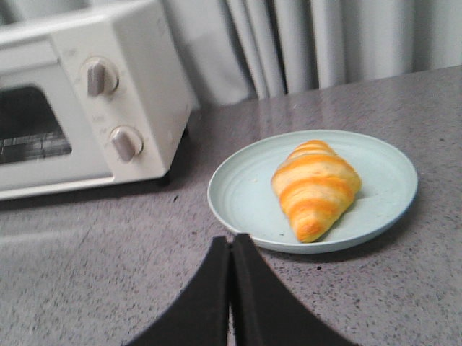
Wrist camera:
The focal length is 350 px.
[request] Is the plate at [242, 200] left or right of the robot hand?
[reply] Right.
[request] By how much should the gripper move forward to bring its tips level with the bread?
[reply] 7.4 inches.
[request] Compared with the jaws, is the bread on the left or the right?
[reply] Right.
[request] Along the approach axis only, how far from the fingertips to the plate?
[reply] 9.5 inches.
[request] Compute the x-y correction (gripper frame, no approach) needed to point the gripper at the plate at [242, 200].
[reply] Right: 0.5 inches, down: 3.8 inches.
